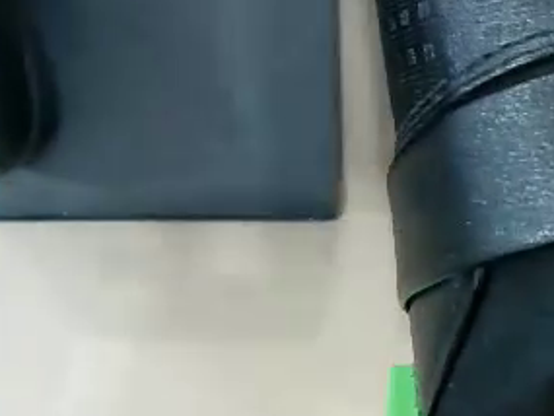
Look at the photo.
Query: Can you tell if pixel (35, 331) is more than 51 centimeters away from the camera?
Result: Nope
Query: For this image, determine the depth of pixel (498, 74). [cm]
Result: 8.8 centimeters from the camera.
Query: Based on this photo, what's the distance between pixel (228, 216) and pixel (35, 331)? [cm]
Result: About 15.9 centimeters, straight-line.
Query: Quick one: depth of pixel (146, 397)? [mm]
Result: Looks like 392 millimeters.
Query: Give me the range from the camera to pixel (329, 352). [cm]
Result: Estimated at 38.0 centimeters.
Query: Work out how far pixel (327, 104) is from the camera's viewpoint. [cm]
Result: I'd say 31.1 centimeters.
